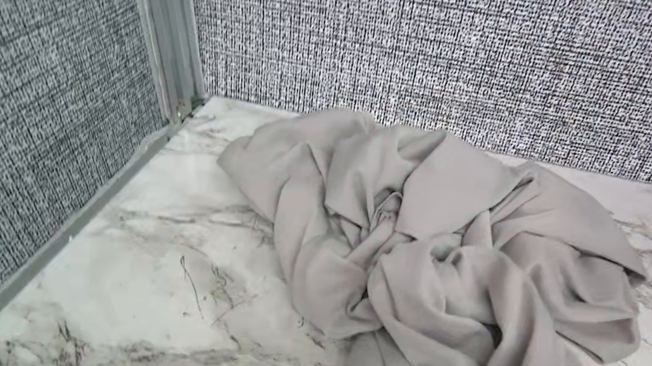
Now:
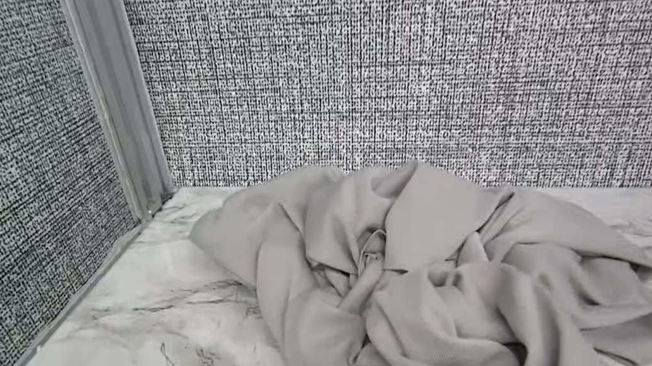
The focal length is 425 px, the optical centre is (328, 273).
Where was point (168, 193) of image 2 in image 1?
[199, 99]
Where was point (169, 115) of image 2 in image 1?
[210, 16]
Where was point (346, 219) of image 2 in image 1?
[368, 176]
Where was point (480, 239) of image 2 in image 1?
[490, 218]
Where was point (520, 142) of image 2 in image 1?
[559, 115]
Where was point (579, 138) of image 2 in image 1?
[619, 123]
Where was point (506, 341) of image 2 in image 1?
[487, 322]
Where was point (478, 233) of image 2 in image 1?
[489, 212]
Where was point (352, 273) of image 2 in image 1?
[365, 227]
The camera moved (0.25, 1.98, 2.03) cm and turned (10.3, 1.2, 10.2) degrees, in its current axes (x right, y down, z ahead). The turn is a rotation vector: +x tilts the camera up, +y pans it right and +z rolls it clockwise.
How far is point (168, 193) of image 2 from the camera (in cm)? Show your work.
Same point in image 1: (199, 99)
Lens distortion: small, but non-square pixels can throw off triangulation
Depth by eye: about 54.4 cm
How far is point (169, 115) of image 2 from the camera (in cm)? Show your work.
Same point in image 1: (210, 16)
Lens distortion: small, but non-square pixels can throw off triangulation
Depth by eye: about 51.8 cm
